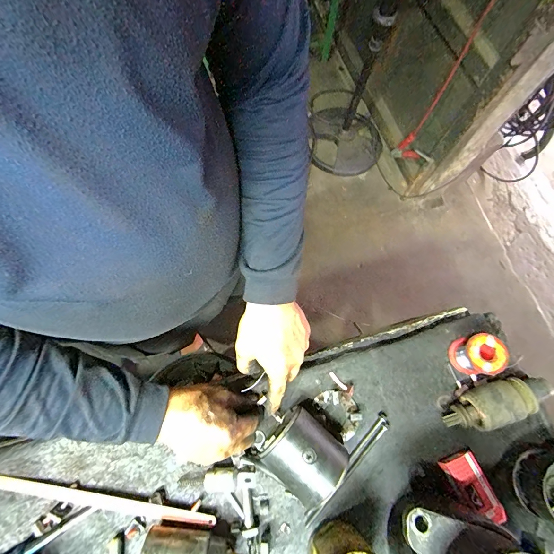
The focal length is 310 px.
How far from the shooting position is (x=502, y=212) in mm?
1566

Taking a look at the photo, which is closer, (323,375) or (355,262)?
(323,375)

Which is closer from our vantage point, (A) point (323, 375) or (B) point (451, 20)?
(A) point (323, 375)

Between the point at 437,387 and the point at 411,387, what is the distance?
0.129 ft

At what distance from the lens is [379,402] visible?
448 mm

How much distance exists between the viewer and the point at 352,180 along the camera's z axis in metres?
1.378

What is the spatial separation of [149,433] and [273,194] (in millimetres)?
290

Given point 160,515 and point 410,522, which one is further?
point 160,515

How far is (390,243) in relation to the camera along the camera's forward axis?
1339 millimetres

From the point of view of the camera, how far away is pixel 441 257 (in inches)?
52.08

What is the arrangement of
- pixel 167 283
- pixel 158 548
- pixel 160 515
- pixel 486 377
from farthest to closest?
pixel 486 377 > pixel 160 515 > pixel 158 548 > pixel 167 283

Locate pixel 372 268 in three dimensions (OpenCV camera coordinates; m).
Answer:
(0.404, -0.035, 1.309)

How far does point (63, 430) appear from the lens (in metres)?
0.303

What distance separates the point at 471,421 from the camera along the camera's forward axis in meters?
0.409

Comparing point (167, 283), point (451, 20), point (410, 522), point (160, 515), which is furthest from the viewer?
point (451, 20)

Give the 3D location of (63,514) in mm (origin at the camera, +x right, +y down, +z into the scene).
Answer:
(-259, 288, 375)

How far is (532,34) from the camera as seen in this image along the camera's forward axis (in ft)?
2.217

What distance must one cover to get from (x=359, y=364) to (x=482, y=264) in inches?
44.39

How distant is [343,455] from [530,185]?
2389 millimetres

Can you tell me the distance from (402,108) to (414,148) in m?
0.169

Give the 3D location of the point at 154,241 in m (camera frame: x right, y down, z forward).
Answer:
(-0.094, -0.027, 0.235)

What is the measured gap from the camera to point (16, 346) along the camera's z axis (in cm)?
29.6

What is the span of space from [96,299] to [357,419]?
0.357 metres
